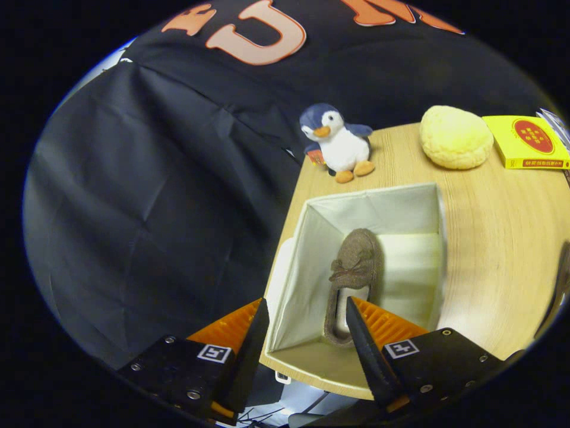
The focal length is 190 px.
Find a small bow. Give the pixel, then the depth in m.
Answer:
(354, 261), 0.293 m

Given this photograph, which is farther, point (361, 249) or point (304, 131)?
point (304, 131)

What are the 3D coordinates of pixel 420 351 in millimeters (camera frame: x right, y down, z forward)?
(58, 70, 48)

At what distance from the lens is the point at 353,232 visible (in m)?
0.333

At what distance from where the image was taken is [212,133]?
0.756 meters

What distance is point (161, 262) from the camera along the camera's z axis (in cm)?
60.5

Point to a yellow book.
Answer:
[531, 142]

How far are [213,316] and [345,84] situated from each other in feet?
3.610

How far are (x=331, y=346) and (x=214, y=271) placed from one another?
1.980 ft

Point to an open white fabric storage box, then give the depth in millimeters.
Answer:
[430, 205], 201 millimeters

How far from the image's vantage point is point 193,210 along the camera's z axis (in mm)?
713

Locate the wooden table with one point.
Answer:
(502,238)

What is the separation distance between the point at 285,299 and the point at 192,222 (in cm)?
60.1

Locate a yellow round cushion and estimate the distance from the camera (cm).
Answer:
[454,137], 22.6 cm

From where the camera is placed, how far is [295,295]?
9.86 inches

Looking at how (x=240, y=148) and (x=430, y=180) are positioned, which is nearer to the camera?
(x=430, y=180)

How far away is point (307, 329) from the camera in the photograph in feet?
0.866

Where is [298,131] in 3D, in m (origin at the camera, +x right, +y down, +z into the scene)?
(0.054, -0.446, 0.845)

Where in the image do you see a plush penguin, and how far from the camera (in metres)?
(338,142), 0.420 metres

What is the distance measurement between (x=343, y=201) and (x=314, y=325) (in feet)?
0.801

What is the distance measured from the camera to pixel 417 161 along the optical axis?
0.373 meters

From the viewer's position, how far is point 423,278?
0.247 metres

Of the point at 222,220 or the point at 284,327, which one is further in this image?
the point at 222,220
